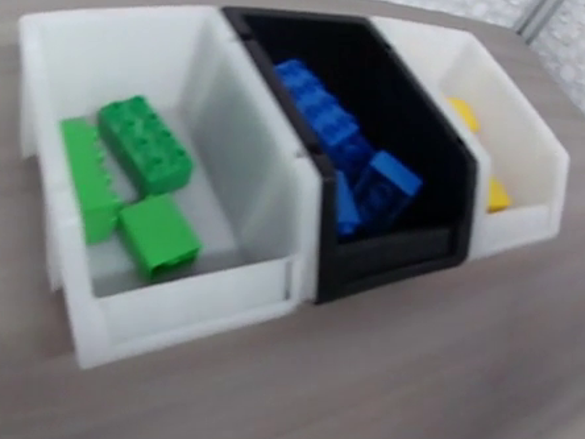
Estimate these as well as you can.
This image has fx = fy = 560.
Can I get the width of the green brick seen at 158,165? Measure in m. Format: JSON Answer: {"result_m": 0.034}
What depth does the camera see the black bin at? Measure in m. Format: JSON Answer: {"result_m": 0.362}
